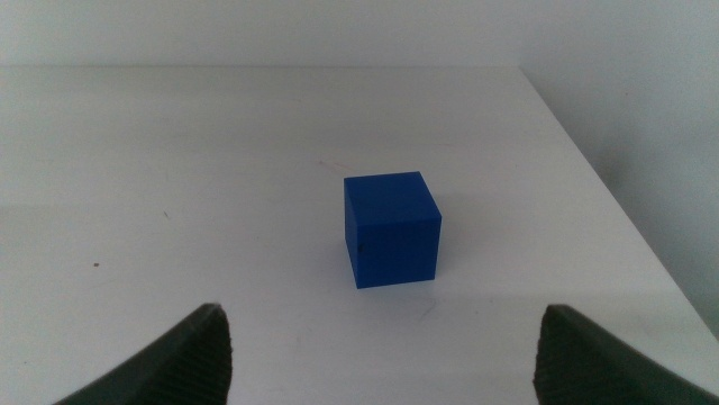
The blue cube lies ahead of the gripper tips, along the gripper axis, by 168 millimeters.
The left/right gap between the gripper fingers and the blue cube measures 14 millimeters to the right.
